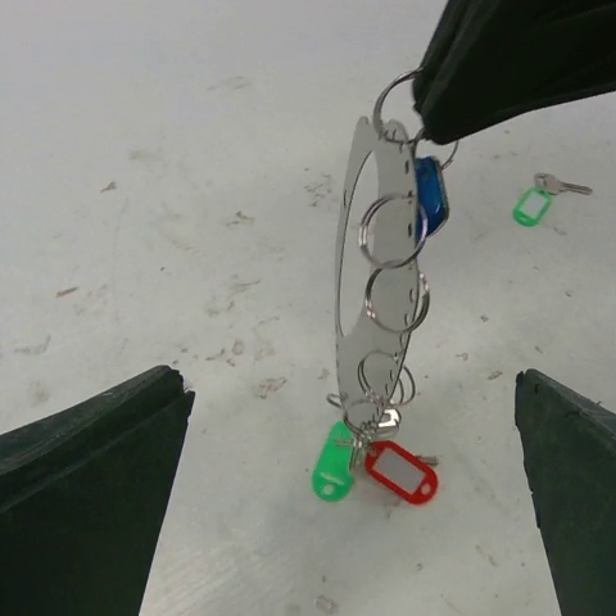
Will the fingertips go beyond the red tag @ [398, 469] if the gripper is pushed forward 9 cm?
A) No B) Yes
B
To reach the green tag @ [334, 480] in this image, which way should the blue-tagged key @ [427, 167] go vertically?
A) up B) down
B
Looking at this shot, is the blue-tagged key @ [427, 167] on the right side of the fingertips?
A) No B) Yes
B
